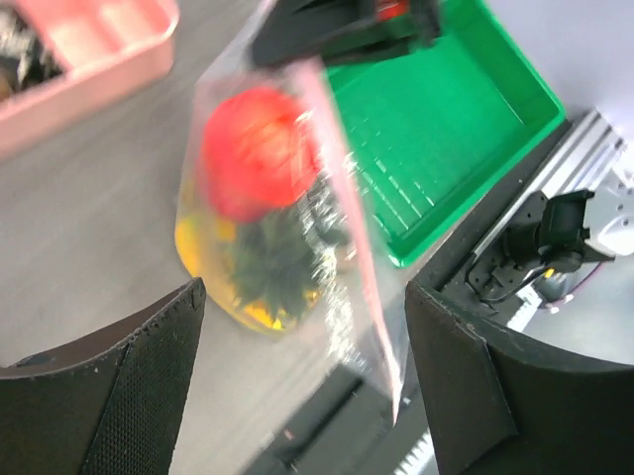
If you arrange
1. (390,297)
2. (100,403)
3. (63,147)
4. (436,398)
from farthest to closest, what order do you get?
(390,297)
(63,147)
(436,398)
(100,403)

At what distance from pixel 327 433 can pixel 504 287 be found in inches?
12.31

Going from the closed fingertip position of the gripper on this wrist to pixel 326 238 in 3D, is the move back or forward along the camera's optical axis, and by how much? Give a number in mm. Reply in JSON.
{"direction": "forward", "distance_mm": 82}

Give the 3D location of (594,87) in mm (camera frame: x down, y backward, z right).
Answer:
(-255, -643, 463)

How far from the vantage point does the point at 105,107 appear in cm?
45.1

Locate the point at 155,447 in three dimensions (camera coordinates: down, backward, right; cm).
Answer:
(5.1, -9.4, -4.0)

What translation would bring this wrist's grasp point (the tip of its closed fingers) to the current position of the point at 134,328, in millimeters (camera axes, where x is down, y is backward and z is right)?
(4, 54, -42)

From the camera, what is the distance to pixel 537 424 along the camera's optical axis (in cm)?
6.2

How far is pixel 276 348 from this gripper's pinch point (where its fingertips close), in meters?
0.333

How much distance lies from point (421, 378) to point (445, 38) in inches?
24.34

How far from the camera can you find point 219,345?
1.452ft

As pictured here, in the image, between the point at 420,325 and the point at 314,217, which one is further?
the point at 314,217

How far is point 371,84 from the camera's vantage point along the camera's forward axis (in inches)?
21.75

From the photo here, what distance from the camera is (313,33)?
197 mm

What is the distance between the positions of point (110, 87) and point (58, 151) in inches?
3.66

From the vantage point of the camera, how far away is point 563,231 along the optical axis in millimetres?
441

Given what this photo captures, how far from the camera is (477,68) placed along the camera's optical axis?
610mm

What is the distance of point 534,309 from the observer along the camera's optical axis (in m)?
0.568

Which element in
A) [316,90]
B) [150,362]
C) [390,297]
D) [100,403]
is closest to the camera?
[100,403]

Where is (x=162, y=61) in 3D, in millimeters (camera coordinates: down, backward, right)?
(-205, -444, -179)

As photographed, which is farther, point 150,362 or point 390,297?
point 390,297

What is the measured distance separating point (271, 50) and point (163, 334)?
6.62 inches

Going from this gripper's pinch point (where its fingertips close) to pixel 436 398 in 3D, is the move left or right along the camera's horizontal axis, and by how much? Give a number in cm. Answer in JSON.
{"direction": "right", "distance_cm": 3.8}

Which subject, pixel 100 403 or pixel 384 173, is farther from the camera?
pixel 384 173

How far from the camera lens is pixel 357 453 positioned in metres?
0.463

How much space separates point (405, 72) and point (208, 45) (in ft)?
0.920

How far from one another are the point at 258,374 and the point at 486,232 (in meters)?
0.384
